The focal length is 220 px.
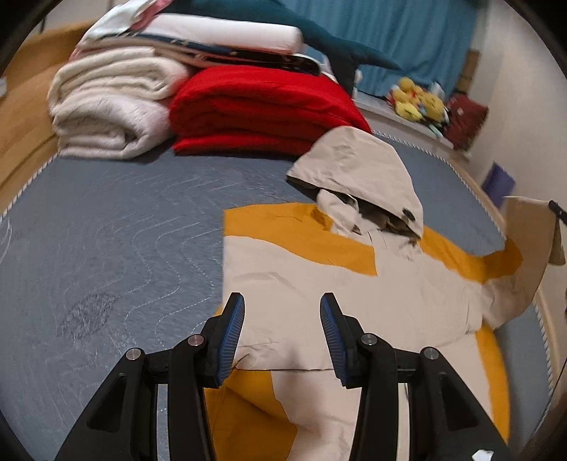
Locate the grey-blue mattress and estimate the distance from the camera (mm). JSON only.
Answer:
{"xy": [106, 230], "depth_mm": 329}

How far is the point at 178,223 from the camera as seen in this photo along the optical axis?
377 millimetres

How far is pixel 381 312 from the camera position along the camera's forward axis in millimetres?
299

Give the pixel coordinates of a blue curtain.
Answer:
[389,35]

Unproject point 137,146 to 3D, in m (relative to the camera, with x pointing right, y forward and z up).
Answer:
(-0.389, 0.453, 0.251)

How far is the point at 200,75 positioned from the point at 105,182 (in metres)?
0.378

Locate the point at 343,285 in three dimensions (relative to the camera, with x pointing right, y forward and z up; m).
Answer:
(0.095, 0.324, -0.070)

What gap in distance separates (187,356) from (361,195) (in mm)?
409

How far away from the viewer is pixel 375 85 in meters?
1.233

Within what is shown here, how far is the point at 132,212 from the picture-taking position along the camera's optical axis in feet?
1.226

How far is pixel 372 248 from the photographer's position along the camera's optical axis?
0.370m

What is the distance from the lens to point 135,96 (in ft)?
1.335

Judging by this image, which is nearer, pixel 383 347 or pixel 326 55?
pixel 383 347

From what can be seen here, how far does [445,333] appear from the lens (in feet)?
0.930

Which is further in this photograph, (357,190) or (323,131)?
(323,131)

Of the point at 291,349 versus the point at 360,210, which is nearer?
the point at 291,349

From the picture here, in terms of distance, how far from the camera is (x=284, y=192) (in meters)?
0.492

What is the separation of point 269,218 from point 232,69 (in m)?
0.412

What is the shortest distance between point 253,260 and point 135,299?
192 mm
